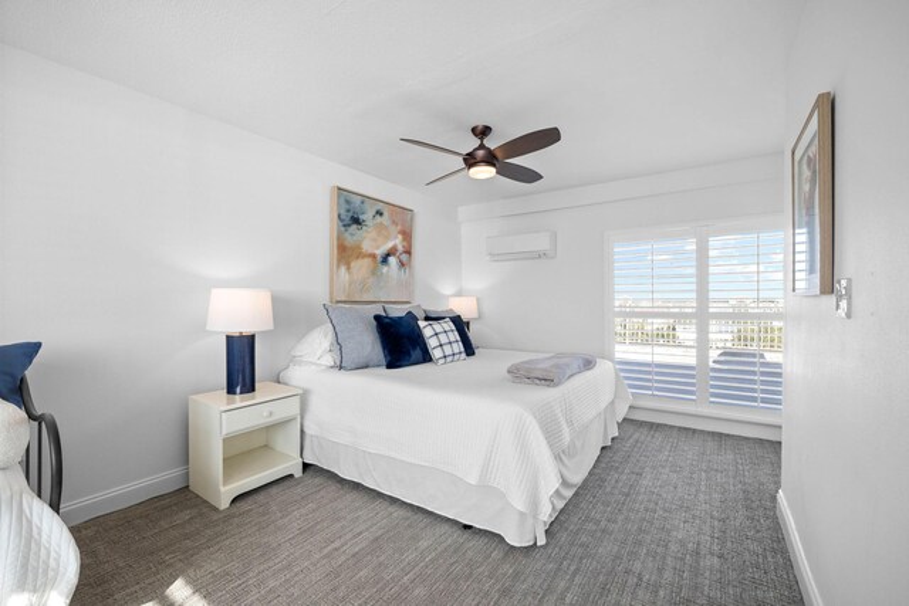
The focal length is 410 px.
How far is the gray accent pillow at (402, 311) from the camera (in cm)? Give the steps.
Opposite edges: (383, 307), (424, 312)
True size ≈ 38.6 cm
Size in the image = sqrt((424 - 383)^2 + (312 - 307)^2) = 41 px
Distance = focal length * true size / size in the image = 410 * 38.6 / 41 = 386.0 cm
